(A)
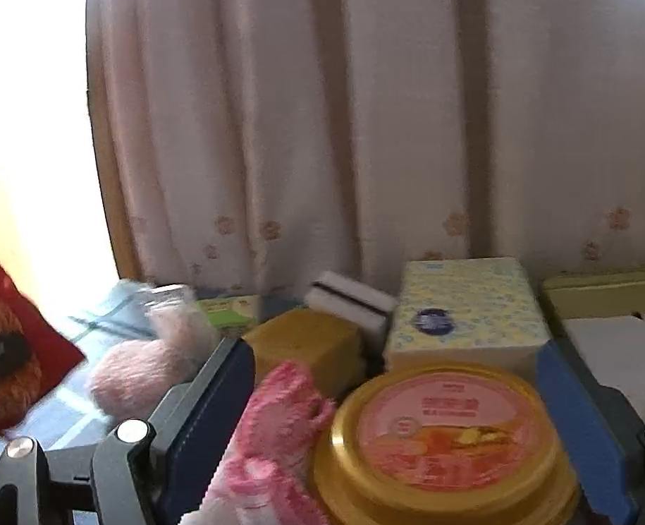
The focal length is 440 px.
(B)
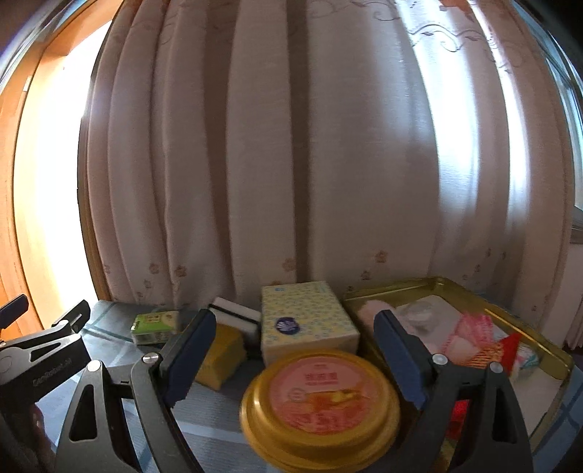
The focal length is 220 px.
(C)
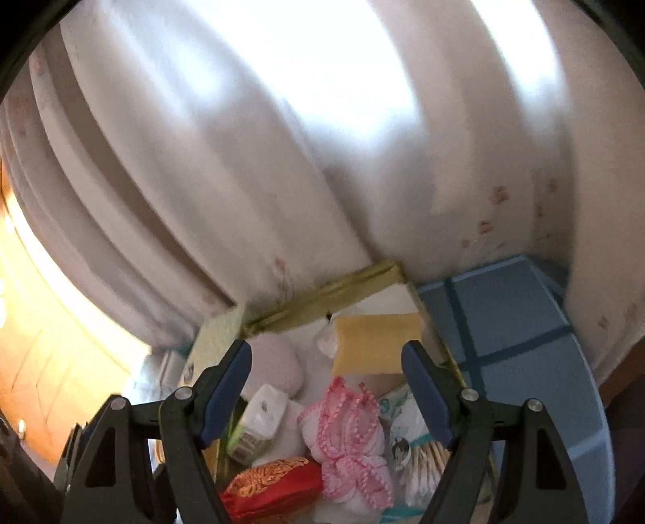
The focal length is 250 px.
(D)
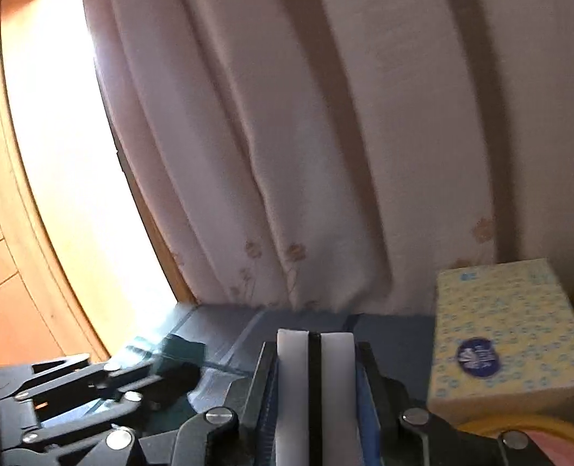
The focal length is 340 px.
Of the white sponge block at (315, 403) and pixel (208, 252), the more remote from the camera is pixel (208, 252).
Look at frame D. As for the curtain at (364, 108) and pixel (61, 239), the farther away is pixel (61, 239).
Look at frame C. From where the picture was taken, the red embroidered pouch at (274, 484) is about 10.3 cm away.
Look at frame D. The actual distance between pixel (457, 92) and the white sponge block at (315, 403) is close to 19.1 cm.
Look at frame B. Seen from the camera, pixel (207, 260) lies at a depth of 29.7 cm.
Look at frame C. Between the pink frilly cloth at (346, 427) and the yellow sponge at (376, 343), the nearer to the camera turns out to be the pink frilly cloth.
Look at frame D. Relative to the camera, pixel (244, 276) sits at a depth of 35.0 cm.
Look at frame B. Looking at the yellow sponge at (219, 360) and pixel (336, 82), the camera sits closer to the yellow sponge at (219, 360).
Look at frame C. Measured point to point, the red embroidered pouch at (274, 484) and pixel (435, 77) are 27.9 cm apart.
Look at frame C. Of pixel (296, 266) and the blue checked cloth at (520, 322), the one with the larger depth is pixel (296, 266).
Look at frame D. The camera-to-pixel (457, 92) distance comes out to 17.7 cm.
